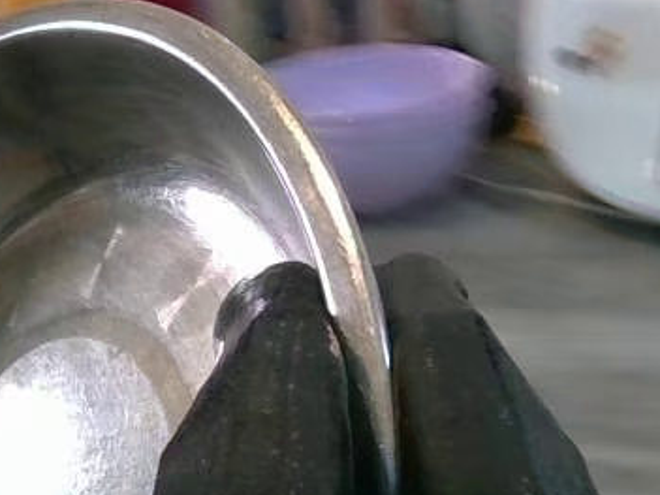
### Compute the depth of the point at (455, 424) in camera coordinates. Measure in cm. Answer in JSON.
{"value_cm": 6}

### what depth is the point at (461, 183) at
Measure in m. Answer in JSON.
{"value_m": 0.41}

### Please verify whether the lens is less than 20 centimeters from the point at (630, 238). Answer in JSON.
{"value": false}

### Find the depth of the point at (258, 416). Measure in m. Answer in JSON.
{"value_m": 0.06}

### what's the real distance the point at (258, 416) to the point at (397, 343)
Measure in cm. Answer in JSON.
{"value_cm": 2}

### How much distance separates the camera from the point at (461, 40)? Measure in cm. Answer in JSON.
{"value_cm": 55}

